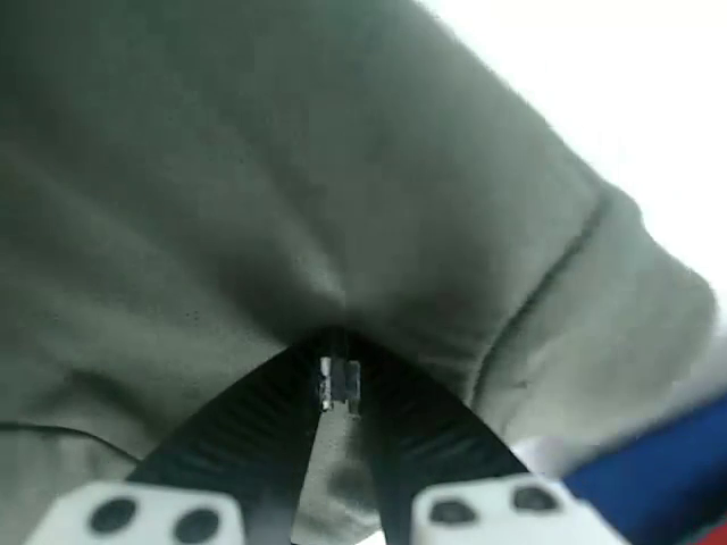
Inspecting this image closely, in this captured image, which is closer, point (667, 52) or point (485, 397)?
point (667, 52)

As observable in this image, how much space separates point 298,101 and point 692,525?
120 mm

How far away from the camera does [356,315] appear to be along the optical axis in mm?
118

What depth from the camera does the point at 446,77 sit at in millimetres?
92

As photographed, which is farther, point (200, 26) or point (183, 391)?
point (183, 391)

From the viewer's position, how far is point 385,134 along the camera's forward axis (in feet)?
0.319

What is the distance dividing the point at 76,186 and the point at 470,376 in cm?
9.4

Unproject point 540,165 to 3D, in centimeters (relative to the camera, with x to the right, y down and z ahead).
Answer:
(3.2, -2.1, 9.8)

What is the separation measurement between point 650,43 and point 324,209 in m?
0.066

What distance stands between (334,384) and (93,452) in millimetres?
69

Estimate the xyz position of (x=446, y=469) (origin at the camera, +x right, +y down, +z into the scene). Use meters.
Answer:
(0.012, 0.033, 0.087)

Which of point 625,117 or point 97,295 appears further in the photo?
point 97,295

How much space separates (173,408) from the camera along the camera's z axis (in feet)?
0.431

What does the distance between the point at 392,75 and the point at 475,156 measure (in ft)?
0.071

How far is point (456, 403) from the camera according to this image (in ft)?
0.341

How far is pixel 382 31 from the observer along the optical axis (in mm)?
88

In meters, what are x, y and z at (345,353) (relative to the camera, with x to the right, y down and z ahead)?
(-0.007, 0.019, 0.120)

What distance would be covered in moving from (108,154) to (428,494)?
0.282ft

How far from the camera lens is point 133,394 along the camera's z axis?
0.423 ft

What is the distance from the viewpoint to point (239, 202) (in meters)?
0.106

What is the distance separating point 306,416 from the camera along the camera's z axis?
0.347ft
